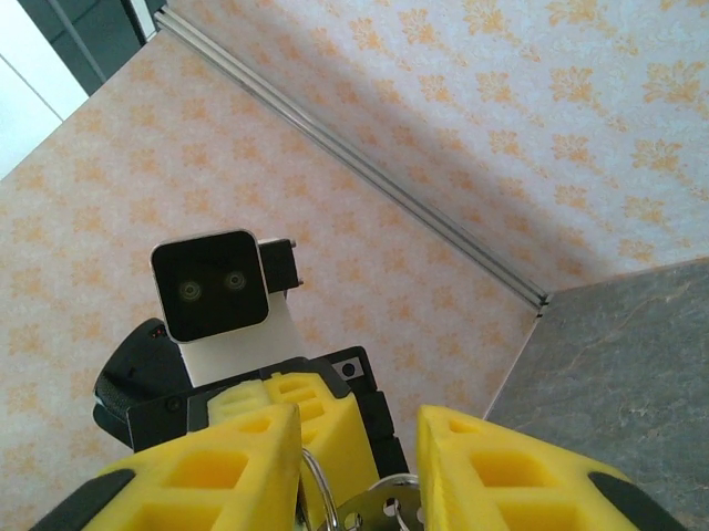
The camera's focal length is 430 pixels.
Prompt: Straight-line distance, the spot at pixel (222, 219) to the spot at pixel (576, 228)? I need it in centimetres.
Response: 60.9

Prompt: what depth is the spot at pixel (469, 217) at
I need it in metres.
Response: 0.821

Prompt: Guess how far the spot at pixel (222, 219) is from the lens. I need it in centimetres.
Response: 81.1

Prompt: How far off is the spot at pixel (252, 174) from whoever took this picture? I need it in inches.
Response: 33.0

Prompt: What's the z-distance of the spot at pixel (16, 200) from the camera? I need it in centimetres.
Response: 74.7

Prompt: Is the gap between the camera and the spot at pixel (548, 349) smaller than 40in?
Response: yes

